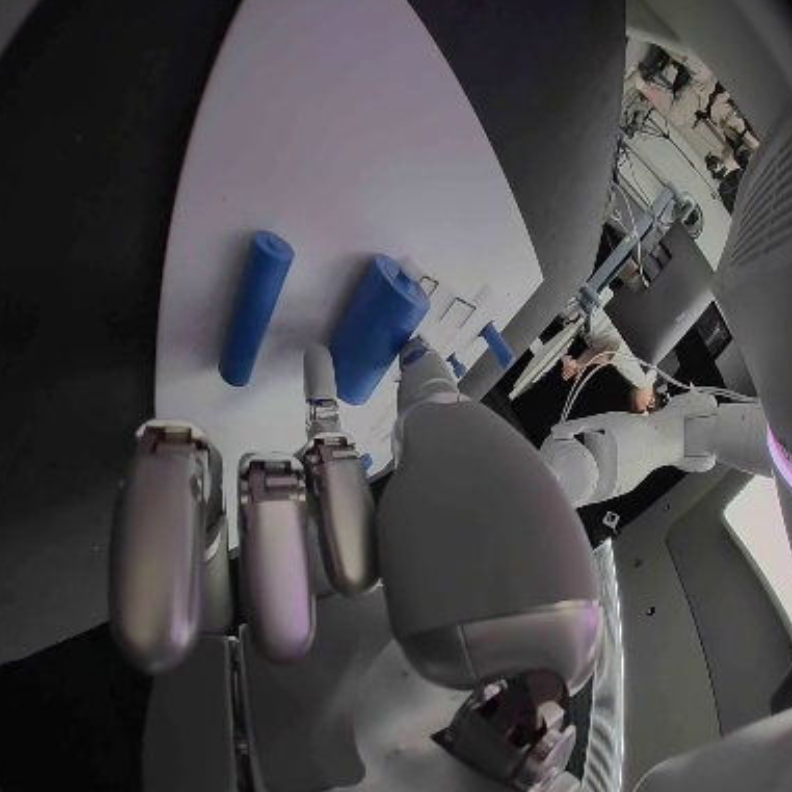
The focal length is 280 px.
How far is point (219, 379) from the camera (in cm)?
11.4
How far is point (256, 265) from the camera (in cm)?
7.6
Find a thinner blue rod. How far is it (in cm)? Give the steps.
Position in the image: (256, 306)
Edge pixels: (232, 385), (275, 235)
Apparent size = sqrt((275 - 232)**2 + (385 - 235)**2) = 156 px
Physical size ~ 4.9 cm
Depth = focal length * physical size / apparent size = 280 * 4.9 / 156 = 8.8 cm
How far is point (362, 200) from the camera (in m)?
0.094
